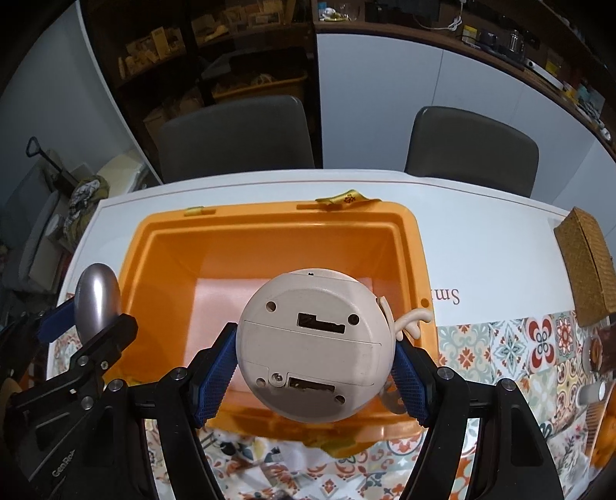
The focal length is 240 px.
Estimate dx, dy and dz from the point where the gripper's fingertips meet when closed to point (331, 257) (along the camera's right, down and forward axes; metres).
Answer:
(0.020, -0.045, 0.129)

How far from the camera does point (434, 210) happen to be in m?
0.379

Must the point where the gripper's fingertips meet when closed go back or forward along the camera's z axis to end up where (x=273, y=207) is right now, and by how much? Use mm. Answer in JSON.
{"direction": "forward", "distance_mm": 83}

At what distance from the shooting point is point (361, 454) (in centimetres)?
22.1

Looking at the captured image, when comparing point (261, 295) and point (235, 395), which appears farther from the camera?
point (235, 395)

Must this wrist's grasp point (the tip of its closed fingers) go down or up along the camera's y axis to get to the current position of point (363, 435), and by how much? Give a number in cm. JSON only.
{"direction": "down", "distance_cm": 7.3}

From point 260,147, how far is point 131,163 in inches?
44.79

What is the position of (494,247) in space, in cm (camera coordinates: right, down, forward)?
(33.3, -3.3, 33.8)

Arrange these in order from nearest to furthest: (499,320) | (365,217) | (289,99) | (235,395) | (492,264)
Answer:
(365,217)
(235,395)
(499,320)
(492,264)
(289,99)

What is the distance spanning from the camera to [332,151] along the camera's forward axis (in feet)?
2.668

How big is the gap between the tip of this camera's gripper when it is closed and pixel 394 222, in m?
0.134

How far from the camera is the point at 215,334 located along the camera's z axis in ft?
0.969

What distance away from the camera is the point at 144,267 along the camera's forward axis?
21.4cm

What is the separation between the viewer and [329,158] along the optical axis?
2.763 ft

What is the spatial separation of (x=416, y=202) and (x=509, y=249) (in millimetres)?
209

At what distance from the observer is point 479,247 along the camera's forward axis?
0.340 metres

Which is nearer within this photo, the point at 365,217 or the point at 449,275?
the point at 365,217

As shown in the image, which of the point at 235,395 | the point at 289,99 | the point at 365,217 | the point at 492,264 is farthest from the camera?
the point at 289,99

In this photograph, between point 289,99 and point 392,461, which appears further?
point 289,99

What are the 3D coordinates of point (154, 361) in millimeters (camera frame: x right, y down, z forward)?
(-182, 112, 217)

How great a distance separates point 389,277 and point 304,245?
0.091m

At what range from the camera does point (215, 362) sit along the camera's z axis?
0.080m

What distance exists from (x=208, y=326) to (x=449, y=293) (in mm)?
351

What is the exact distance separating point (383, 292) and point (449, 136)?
1.179 ft

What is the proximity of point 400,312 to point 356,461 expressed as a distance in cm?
20.7

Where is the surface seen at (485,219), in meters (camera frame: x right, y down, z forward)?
(0.338, -0.088, 0.366)

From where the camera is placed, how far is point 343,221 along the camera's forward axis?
214 mm
